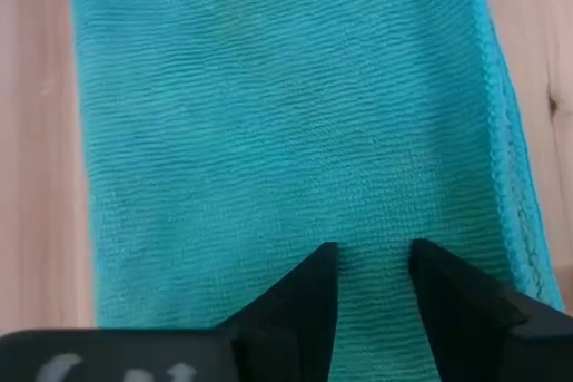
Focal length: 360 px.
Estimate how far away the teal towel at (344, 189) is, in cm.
11.9
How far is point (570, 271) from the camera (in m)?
0.104
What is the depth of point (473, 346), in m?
0.067
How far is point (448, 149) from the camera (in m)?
0.113
